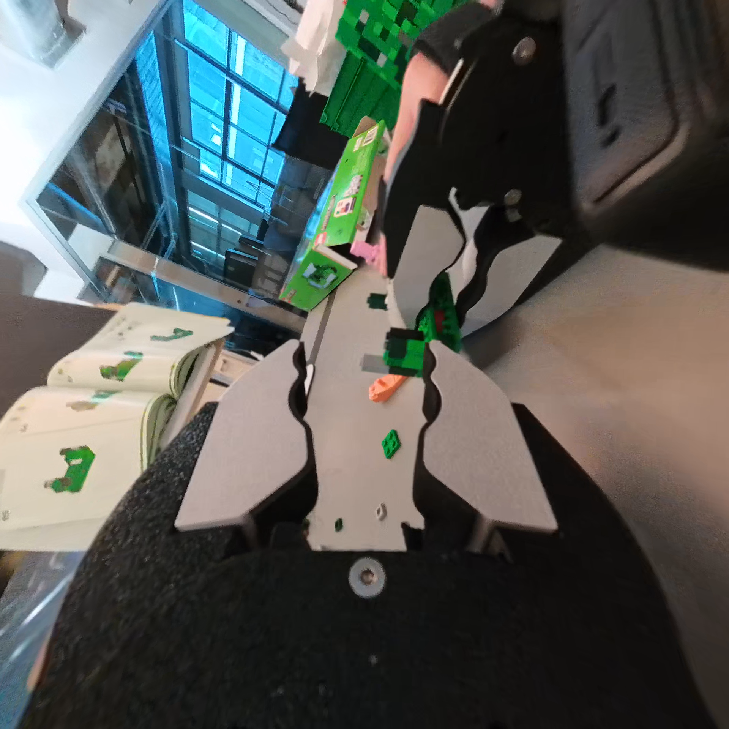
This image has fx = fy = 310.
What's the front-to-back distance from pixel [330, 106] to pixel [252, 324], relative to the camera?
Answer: 3411 mm
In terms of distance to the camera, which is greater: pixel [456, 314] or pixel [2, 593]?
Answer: Pixel [2, 593]
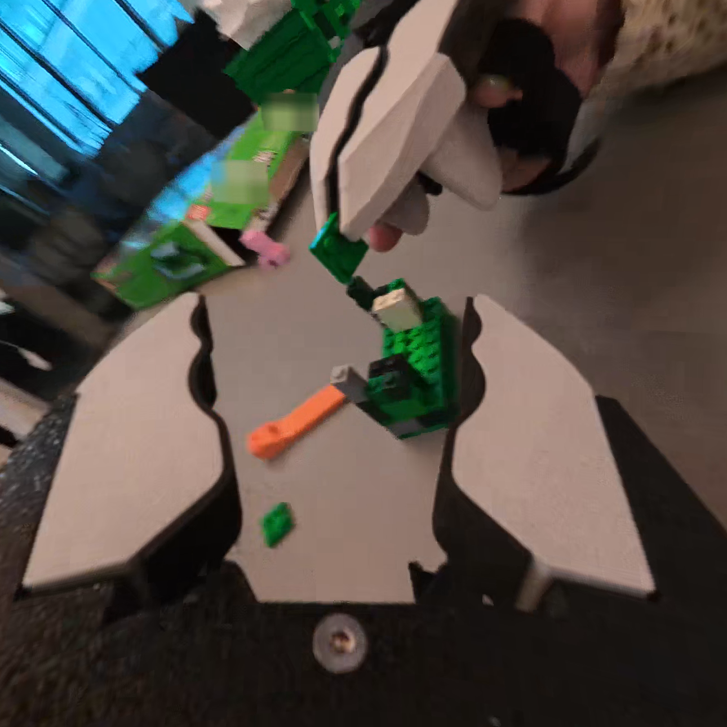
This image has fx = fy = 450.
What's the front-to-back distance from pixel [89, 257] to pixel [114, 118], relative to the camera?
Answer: 619 mm
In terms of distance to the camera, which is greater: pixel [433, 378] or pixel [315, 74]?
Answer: Pixel [315, 74]
